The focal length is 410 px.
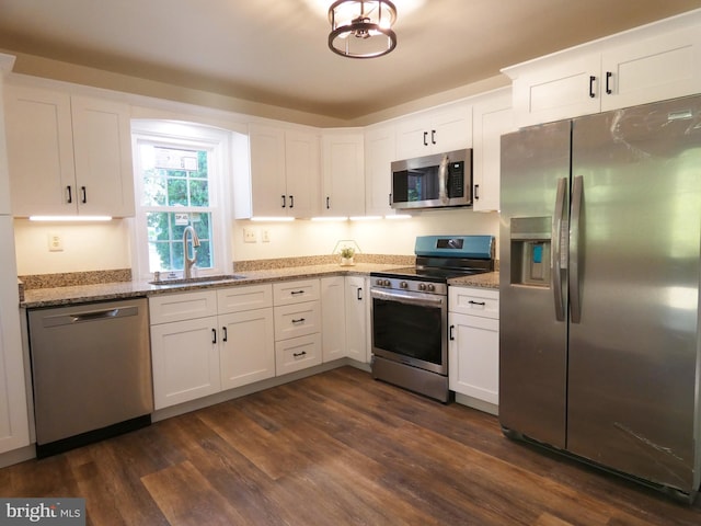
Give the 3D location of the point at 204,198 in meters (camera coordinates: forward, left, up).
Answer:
(3.63, 1.30, 0.57)

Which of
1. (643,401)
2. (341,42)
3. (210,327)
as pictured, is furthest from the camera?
(210,327)

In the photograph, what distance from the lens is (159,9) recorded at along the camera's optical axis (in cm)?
219

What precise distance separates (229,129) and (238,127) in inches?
3.2

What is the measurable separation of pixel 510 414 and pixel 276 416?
1543 mm

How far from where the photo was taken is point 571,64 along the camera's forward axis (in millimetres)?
2273

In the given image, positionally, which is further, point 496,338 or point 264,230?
point 264,230

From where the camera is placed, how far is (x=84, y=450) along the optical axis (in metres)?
2.44

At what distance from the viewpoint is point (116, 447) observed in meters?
2.48

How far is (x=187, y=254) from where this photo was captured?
3.36 meters

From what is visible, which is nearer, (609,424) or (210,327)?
(609,424)

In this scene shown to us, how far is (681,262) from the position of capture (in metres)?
1.81

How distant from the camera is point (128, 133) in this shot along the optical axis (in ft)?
9.48

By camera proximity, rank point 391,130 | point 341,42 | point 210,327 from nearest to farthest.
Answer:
point 341,42 → point 210,327 → point 391,130

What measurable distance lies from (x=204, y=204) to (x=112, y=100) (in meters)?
1.07

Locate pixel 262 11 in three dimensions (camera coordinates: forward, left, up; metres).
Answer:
(2.24, 0.48, 1.38)

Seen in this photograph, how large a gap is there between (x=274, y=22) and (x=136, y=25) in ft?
2.62

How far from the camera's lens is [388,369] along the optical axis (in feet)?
11.1

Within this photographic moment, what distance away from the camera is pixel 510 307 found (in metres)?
2.40

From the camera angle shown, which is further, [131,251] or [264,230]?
[264,230]

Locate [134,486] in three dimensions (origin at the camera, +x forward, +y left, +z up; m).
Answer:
(2.09, 1.11, -1.14)

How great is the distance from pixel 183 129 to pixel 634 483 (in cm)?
381

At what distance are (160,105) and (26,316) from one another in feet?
5.62
